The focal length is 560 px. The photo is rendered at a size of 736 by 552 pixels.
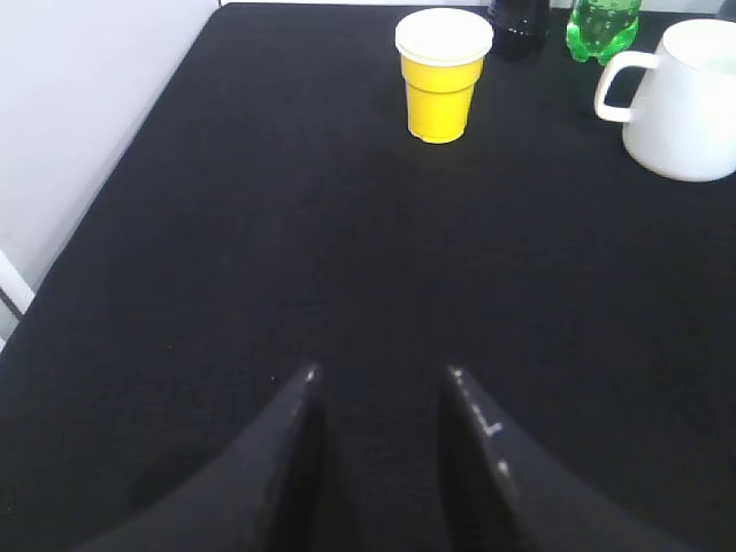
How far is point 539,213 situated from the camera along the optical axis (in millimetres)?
399

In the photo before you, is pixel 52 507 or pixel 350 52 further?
pixel 350 52

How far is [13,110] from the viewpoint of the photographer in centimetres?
39.9

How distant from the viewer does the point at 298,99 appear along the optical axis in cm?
50.5

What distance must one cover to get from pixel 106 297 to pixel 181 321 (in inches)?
2.21

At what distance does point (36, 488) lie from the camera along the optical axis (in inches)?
11.18

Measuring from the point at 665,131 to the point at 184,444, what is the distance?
0.380 metres

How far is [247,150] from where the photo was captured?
459mm

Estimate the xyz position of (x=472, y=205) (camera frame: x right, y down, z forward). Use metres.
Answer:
(0.075, -0.037, 0.407)

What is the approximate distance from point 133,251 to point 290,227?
10.7 centimetres

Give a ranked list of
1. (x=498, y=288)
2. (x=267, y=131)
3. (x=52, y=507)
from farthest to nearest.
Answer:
(x=267, y=131) → (x=498, y=288) → (x=52, y=507)

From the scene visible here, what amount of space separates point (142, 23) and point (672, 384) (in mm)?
518

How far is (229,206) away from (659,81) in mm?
318

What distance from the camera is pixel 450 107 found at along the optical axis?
0.433 m

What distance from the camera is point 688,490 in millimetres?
273

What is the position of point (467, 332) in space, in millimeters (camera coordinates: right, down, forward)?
(59, 45, 335)

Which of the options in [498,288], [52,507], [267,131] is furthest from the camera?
[267,131]

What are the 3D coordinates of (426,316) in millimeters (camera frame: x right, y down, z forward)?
(35, 36, 344)

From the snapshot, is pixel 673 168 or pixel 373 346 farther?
pixel 673 168

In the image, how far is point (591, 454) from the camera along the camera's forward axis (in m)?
0.285

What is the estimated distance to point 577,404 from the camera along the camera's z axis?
0.996 ft

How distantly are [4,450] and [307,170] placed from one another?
0.262 m
